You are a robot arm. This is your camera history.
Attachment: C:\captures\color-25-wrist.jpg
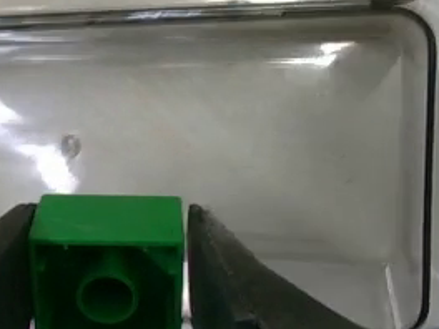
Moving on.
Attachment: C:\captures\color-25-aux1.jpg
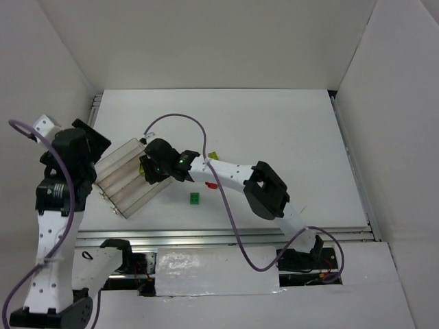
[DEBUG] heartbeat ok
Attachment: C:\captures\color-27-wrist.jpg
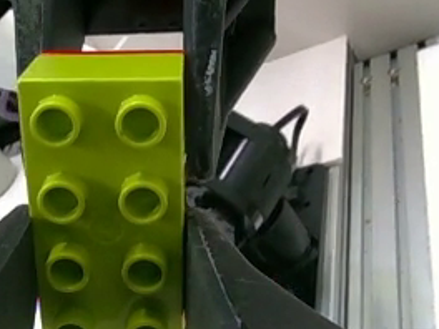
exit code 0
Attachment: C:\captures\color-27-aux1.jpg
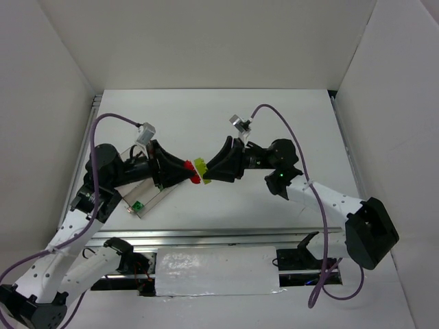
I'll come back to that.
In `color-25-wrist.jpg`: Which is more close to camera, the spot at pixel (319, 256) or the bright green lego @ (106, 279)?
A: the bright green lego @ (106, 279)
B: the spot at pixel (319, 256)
A
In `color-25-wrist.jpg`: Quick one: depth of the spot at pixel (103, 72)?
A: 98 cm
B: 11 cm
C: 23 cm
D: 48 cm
C
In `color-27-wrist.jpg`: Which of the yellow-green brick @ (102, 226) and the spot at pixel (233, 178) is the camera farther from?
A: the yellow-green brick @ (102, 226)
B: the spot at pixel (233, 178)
B
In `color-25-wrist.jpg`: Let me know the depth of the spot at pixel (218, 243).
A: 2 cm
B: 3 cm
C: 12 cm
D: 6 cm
C
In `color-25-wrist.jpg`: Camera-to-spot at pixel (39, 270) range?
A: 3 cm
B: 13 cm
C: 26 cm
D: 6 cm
B
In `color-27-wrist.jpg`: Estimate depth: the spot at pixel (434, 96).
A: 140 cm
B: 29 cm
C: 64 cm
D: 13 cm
C
